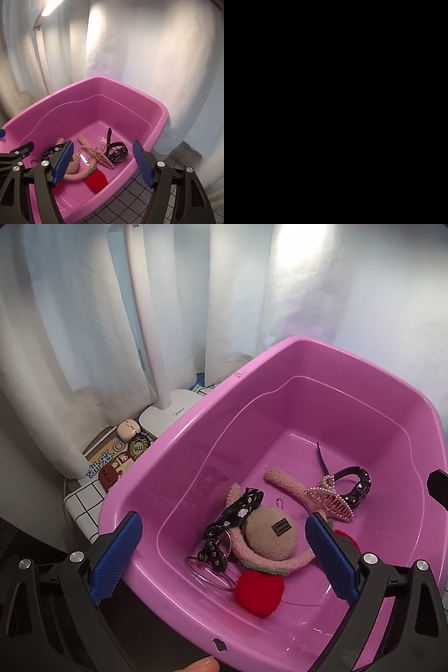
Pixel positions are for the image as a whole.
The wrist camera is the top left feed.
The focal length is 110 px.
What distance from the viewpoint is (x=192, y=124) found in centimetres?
18.7

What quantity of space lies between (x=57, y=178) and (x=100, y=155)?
242mm

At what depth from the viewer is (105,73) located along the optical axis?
1.059ft

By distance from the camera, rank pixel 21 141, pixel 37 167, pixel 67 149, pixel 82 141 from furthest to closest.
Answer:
1. pixel 82 141
2. pixel 21 141
3. pixel 67 149
4. pixel 37 167

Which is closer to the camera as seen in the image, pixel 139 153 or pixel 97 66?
pixel 139 153

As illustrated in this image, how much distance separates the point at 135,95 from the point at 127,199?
29.8 centimetres

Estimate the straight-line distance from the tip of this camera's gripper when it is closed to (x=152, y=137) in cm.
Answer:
8.9

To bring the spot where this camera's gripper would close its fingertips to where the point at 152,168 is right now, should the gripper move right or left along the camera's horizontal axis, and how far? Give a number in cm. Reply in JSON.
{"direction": "right", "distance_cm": 4.3}

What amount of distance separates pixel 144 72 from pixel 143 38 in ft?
0.340

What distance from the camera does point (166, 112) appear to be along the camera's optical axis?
21.9 centimetres

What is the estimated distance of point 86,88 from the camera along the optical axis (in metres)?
0.316

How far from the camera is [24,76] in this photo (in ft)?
1.117

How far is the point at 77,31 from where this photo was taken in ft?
0.970

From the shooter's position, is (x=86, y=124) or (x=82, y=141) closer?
(x=82, y=141)

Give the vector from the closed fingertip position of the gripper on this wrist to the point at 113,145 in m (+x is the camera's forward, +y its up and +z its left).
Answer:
(0.202, -0.065, -0.014)

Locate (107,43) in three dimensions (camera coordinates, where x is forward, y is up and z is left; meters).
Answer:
(0.249, 0.189, 0.009)

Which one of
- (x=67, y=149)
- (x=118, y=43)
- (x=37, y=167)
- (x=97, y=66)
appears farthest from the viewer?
(x=97, y=66)

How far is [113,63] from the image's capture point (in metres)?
0.300

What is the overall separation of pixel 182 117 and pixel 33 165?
409 millimetres

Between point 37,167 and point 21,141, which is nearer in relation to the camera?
point 37,167

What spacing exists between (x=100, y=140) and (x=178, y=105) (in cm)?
27.6

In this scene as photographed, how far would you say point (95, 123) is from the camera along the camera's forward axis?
41.7cm

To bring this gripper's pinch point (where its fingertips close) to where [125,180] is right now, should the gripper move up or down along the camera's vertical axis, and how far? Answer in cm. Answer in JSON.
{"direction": "down", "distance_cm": 4.6}

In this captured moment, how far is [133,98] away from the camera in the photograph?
0.286 m

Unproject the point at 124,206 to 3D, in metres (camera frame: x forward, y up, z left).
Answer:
(0.210, -0.266, -0.043)

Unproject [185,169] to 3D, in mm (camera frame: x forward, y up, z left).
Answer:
(66, -49, -66)

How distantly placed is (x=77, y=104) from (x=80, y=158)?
176 mm
